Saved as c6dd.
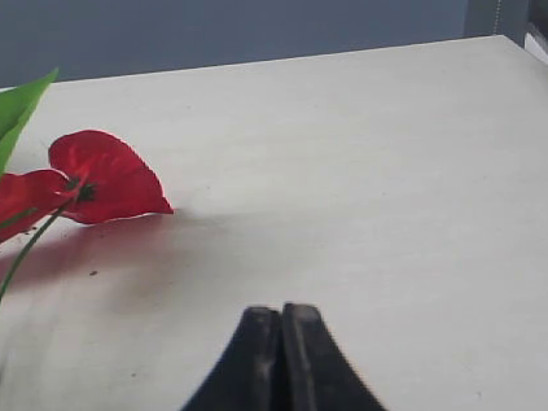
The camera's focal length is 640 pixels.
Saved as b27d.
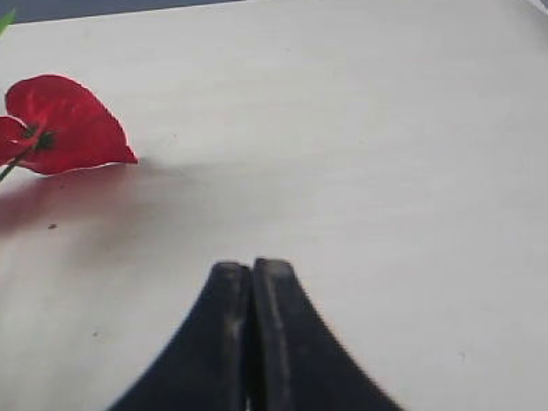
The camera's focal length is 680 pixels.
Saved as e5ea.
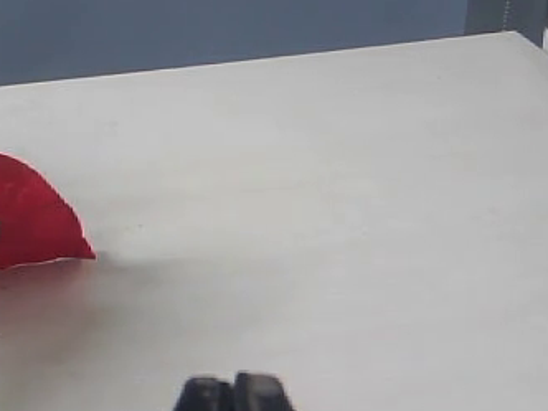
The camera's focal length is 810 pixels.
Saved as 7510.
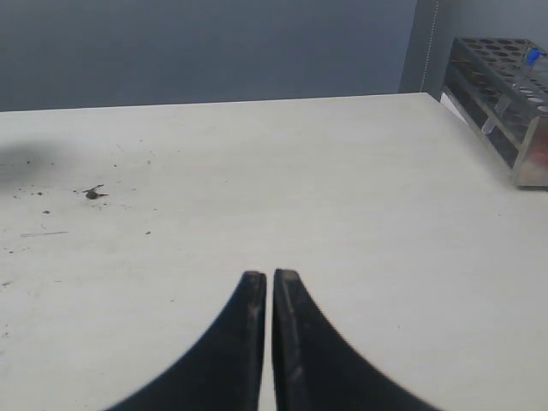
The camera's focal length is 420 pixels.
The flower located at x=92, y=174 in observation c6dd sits 15.5 in from the camera.
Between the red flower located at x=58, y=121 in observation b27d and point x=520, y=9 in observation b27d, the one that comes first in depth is the red flower located at x=58, y=121 in observation b27d.
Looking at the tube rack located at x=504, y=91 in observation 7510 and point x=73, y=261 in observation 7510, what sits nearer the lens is point x=73, y=261 in observation 7510.
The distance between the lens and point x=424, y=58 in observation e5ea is 27.8 in.
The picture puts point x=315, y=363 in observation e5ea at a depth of 15.3 in.
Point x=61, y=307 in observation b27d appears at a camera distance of 14.6 in.
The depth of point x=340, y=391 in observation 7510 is 2.5 in.
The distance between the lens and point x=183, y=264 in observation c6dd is 16.8 in.
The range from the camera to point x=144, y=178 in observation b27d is 18.0 in.
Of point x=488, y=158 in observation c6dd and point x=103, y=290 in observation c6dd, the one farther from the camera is point x=488, y=158 in observation c6dd.
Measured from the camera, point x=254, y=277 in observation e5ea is 17.7 in away.
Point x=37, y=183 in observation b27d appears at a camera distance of 18.0 in.
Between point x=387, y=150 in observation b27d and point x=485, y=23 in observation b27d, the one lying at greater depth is point x=485, y=23 in observation b27d.
